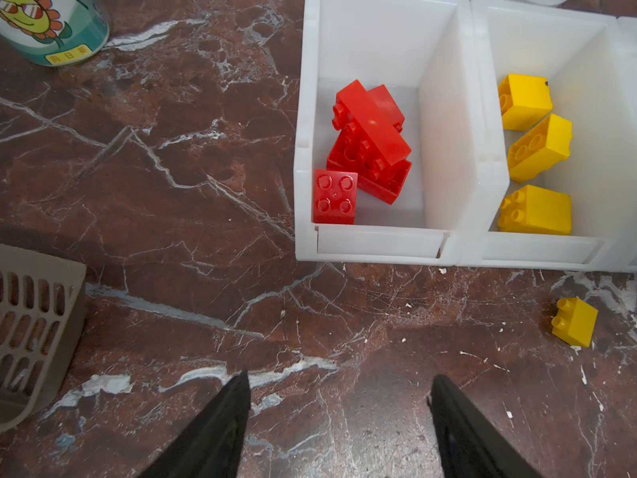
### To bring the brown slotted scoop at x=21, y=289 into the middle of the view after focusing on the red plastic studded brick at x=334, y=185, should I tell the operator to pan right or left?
left

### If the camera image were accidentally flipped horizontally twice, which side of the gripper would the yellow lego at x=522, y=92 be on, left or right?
right

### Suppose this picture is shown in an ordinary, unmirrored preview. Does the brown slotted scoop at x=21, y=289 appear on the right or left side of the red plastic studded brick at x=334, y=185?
left

